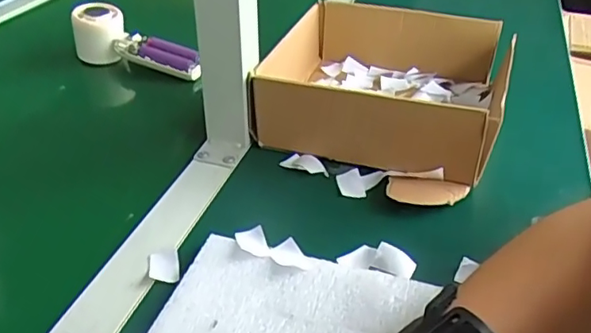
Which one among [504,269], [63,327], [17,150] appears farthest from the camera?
[17,150]

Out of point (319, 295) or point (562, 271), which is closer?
point (562, 271)

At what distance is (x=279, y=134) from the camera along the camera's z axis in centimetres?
50.7

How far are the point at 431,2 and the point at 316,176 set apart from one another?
0.809 meters

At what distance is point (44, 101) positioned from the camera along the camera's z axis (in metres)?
0.708

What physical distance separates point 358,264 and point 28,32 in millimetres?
507

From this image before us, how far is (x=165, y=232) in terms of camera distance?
427 mm

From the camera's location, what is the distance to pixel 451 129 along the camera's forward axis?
45.2cm

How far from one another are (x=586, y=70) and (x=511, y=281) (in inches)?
25.59

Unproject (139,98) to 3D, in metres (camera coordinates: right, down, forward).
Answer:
(-0.190, -0.083, 0.687)

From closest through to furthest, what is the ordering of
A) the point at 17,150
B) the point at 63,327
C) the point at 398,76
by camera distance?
the point at 63,327 < the point at 398,76 < the point at 17,150

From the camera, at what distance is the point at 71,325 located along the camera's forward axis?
358 mm

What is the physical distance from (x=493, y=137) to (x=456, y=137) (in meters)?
0.028

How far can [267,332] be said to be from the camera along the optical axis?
0.344 meters

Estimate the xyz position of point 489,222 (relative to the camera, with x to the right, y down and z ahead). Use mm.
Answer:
(151, 44, 441)

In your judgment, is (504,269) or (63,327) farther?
(63,327)

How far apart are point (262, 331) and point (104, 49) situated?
443 mm

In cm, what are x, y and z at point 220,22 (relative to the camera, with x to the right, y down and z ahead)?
(-6.0, -11.6, 45.5)

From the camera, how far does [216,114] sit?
1.675 ft

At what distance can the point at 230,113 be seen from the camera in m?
0.506

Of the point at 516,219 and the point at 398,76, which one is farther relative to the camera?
the point at 398,76

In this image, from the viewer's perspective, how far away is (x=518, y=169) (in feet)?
1.507

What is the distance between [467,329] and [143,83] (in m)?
0.510
